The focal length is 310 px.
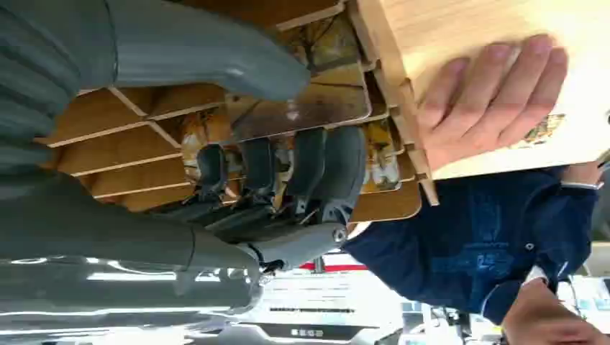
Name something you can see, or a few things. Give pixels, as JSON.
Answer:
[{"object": "card", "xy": [302, 108]}]

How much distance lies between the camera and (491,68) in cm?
22.6

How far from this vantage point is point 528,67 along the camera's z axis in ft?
0.746
